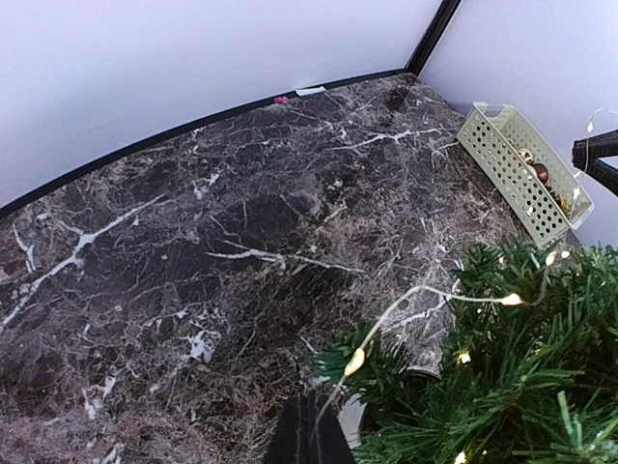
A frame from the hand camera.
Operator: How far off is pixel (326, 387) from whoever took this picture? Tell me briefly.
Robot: Approximately 0.283 m.
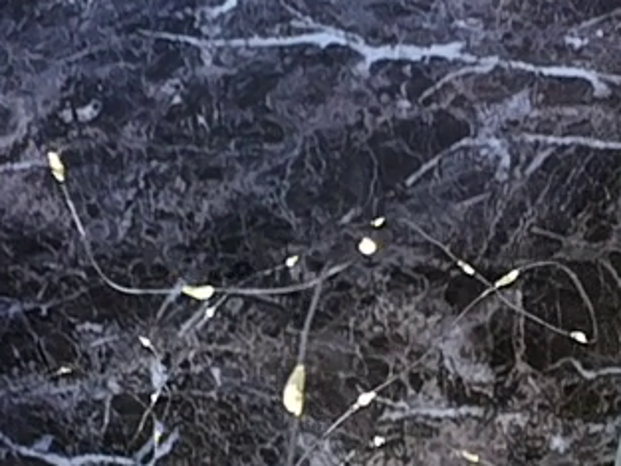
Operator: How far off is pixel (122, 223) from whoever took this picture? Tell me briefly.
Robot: Approximately 0.363 m.
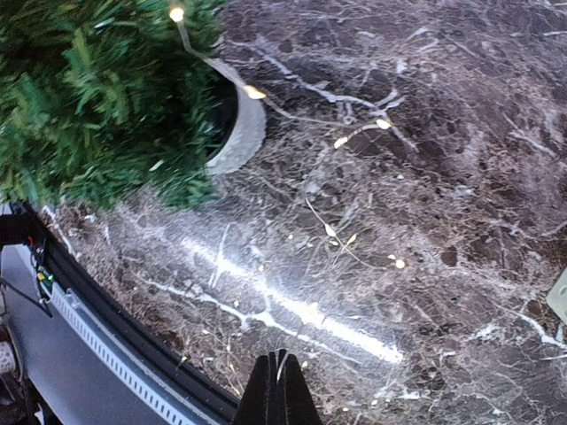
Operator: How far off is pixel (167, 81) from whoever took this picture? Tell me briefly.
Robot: Approximately 0.150 m.
